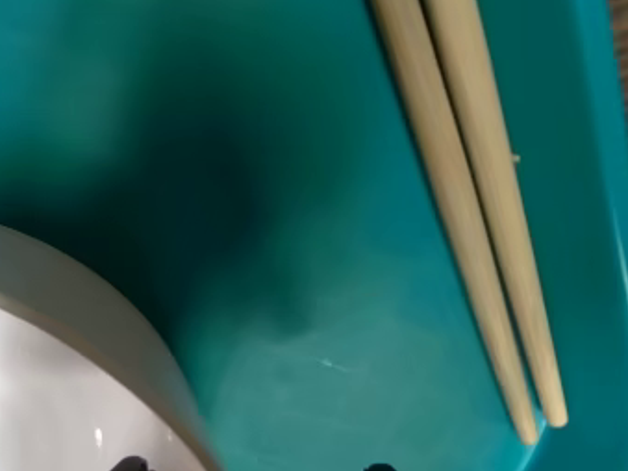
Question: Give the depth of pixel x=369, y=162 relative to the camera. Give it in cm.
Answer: 11.1

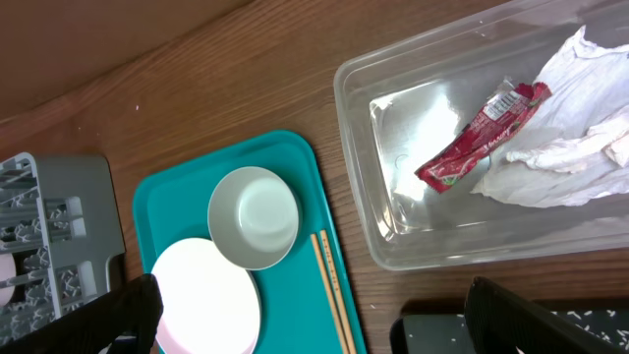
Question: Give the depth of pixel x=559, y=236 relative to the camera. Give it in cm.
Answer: 30.1

